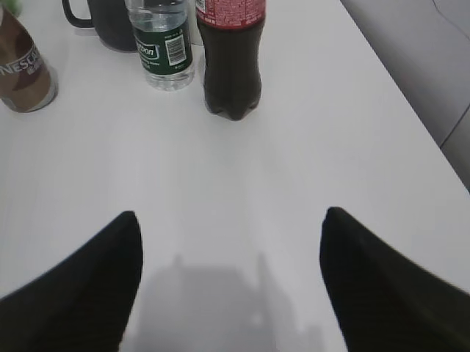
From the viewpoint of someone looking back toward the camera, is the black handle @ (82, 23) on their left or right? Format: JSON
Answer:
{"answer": "right"}
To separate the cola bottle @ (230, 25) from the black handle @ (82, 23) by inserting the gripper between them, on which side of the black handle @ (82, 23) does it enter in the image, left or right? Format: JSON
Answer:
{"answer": "right"}
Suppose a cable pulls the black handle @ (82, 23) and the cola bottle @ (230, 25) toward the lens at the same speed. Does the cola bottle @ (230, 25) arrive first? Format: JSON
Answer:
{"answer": "yes"}
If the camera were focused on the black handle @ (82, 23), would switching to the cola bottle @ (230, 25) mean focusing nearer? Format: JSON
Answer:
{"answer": "yes"}
